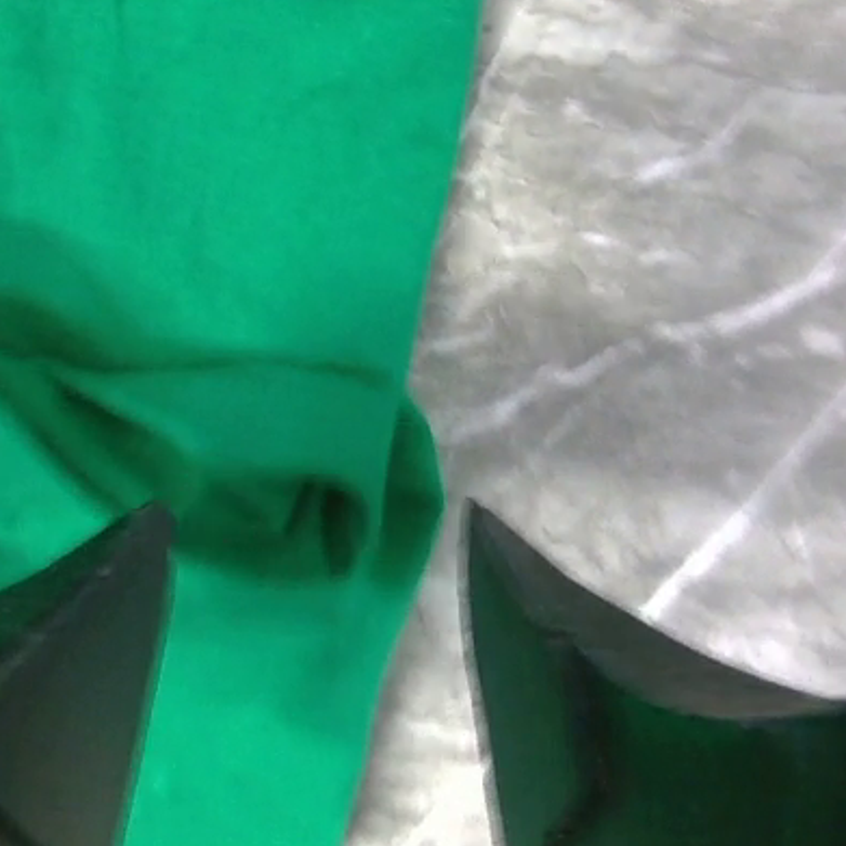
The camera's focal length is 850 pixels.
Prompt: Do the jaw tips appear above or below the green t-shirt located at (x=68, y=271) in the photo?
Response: below

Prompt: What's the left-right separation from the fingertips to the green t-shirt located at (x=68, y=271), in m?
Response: left by 0.049

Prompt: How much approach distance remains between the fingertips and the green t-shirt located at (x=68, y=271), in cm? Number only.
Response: 4.6

